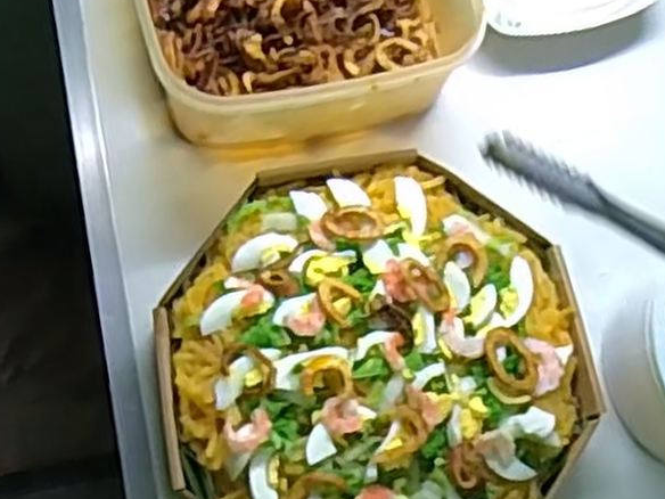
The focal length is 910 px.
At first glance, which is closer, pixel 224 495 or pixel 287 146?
pixel 224 495

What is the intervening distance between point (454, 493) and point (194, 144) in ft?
0.894

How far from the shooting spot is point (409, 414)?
529 mm

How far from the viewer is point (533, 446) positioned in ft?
1.788

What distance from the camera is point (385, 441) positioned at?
525 mm

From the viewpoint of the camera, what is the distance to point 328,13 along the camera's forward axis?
61.7 cm

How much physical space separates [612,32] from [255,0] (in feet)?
0.872

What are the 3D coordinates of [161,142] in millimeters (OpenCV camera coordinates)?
(-116, -72, 604)

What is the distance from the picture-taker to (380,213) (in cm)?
56.9

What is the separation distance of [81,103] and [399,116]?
22.1 centimetres

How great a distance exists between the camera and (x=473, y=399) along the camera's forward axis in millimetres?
536

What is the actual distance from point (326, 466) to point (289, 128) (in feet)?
0.758

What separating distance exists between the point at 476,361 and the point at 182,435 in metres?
0.177

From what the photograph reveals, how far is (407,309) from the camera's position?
550 mm

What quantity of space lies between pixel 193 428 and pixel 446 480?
5.84 inches

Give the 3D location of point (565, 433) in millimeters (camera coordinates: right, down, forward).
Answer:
(138, 109, 561)

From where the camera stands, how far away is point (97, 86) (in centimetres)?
61.3

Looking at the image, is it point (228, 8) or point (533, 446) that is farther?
point (228, 8)

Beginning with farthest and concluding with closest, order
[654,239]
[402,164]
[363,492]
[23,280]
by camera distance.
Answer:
[23,280]
[402,164]
[363,492]
[654,239]

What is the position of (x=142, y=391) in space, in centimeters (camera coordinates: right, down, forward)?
(-11.9, 8.9, 56.7)

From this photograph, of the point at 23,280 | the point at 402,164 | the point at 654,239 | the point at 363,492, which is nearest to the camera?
the point at 654,239

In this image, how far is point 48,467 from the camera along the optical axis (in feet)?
4.141

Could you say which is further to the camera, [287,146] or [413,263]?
[287,146]
